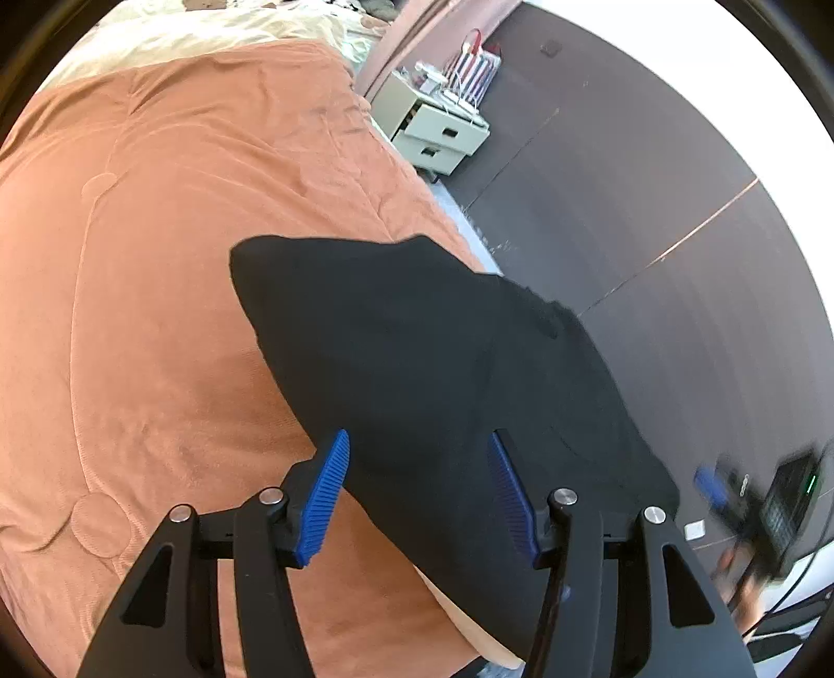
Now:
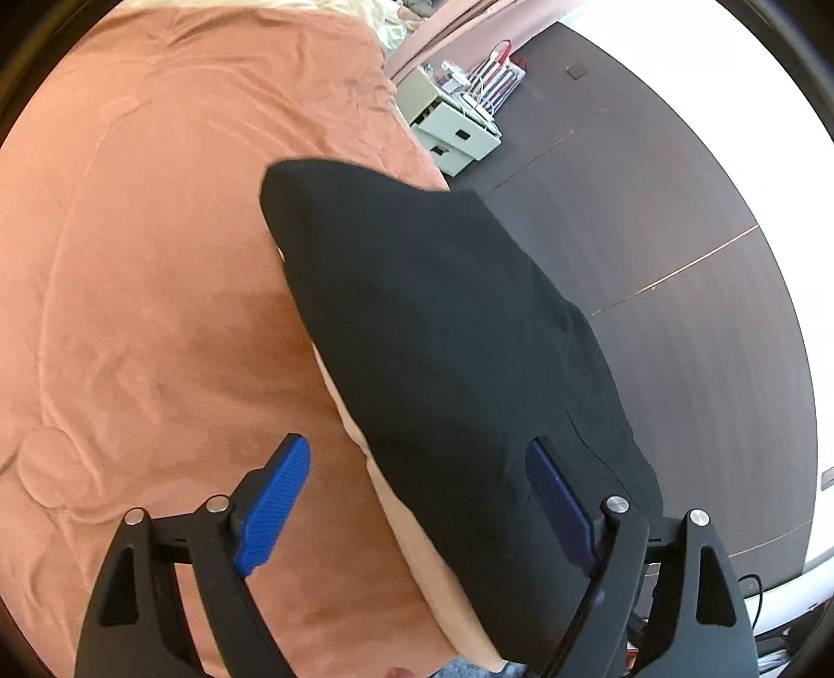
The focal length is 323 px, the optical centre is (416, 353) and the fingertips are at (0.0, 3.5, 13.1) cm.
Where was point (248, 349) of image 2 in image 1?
[253, 404]
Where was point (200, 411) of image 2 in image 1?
[220, 464]
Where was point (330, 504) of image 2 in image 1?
[341, 529]
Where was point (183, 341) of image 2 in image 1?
[196, 406]
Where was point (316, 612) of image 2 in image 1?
[338, 623]
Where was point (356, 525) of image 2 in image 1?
[367, 546]
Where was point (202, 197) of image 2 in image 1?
[190, 266]
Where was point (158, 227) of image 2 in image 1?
[156, 302]
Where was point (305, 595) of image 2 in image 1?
[327, 608]
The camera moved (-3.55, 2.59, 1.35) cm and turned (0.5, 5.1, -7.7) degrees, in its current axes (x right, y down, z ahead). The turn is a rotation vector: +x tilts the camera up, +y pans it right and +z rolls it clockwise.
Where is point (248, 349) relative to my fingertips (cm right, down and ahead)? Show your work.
In image 1: (253, 404)
Lens distortion: too large to triangulate
Estimated depth ~ 19.8 cm
Right of the camera ~ -11.4 cm
Down from the camera ~ -0.2 cm
Offset = (right, down, depth) - fingertips = (-11.4, -0.2, 19.8) - (0.0, 3.5, 13.1) = (-11.4, -3.7, 6.7) cm
Between the fingers? no
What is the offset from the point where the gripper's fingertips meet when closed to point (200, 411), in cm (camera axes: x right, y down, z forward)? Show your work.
In image 1: (220, 464)
Lens distortion: too large to triangulate
Estimated depth ~ 16.2 cm
Right of the camera ~ -13.1 cm
Down from the camera ~ 3.5 cm
Offset = (right, down, depth) - fingertips = (-13.1, 3.5, 16.2) - (0.0, 3.5, 13.1) = (-13.1, 0.0, 3.1) cm
Between the fingers? no
